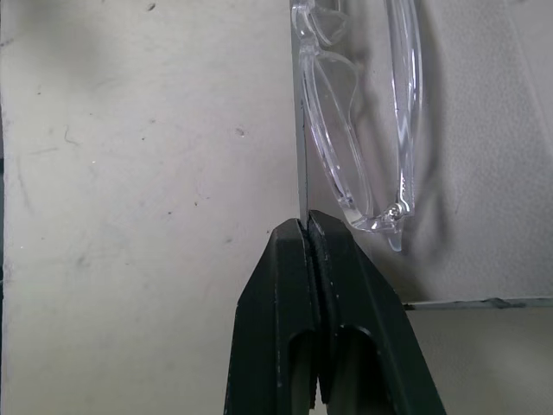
Q: Give me the range from the camera to the spot at pixel (371, 169). (in centimeters) Roughly is fine.
A: approx. 11cm
Q: Can you estimate how far the spot at pixel (210, 16) is from the spot at pixel (328, 31), in centimeters? Roughly is fine.
A: approx. 5cm
Q: What's the distance to the spot at pixel (124, 310) from the camera position, in centimeters? Roughly is fine.
A: approx. 11cm
Q: If I'm looking through this camera, how far away is the spot at pixel (100, 296), in centimeters? Roughly is fine.
A: approx. 11cm
